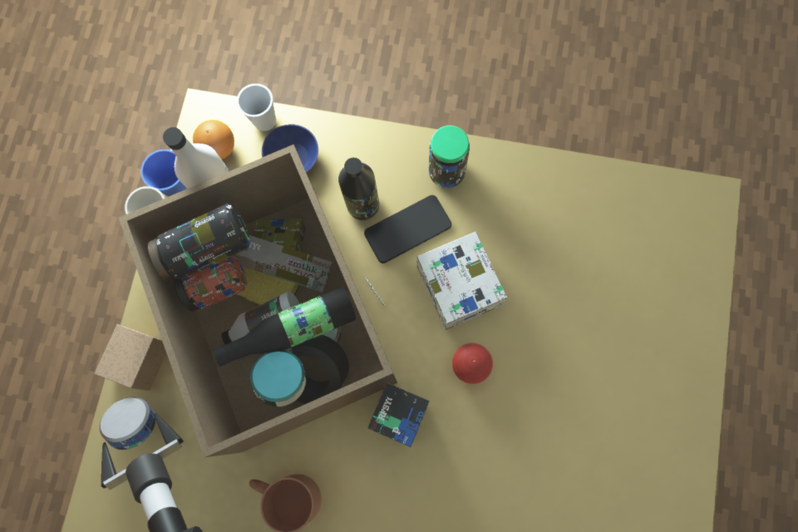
Q1. Depth reading at the box at pixel <131, 358>?
A. 556 millimeters B. 1163 millimeters
A1. B.

Q2. Say which is more distant from the camera: the can at pixel <278, 378> or the spot at <79, 450>.
A. the spot at <79, 450> B. the can at pixel <278, 378>
A2. A.

Q3. More than 2300 millimeters between the camera and the jar at pixel <211, 284>?
A. No B. Yes
A3. A.

Q4. Is the gap between the camera and the spot at <194, 329> smaller than 2400 millimeters?
A. No B. Yes
A4. B.

Q5. How far into the scene is the spot at <559, 335>, counting from the camera?
A. 1234 millimeters B. 775 millimeters
A5. A.

Q6. The spot at <258, 87> nearer to the lens than the spot at <770, 73>?
A. No B. Yes
A6. B.

Q7. Depth to the spot at <213, 530>, please.
A. 1173 millimeters B. 2159 millimeters
A7. A.

Q8. If I'm looking through this camera, how far away is the spot at <317, 327>?
A. 660 millimeters B. 1102 millimeters
A8. B.

